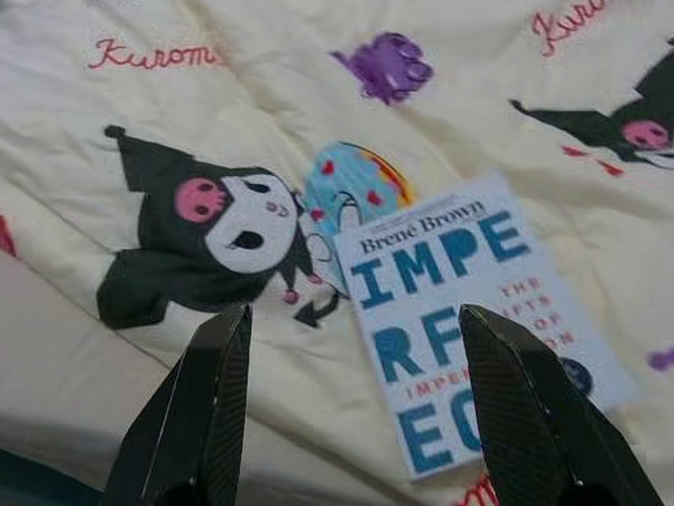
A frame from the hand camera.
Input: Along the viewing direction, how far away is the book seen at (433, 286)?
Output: 393 millimetres
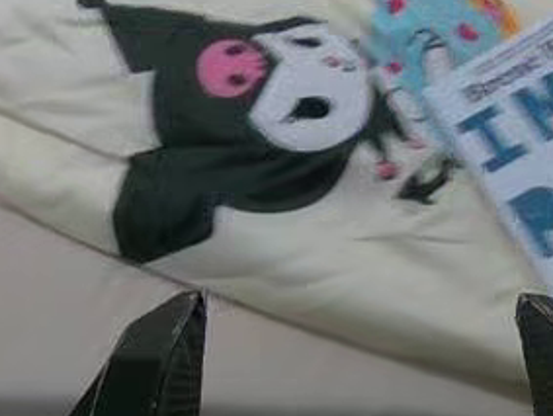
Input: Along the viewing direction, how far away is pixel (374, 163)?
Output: 422 millimetres
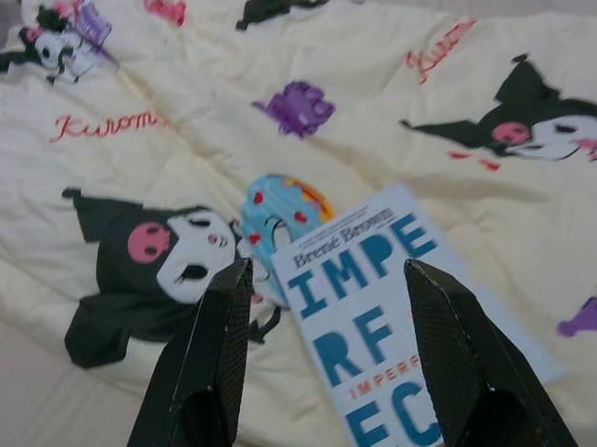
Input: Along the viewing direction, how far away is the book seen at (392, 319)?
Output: 300 millimetres
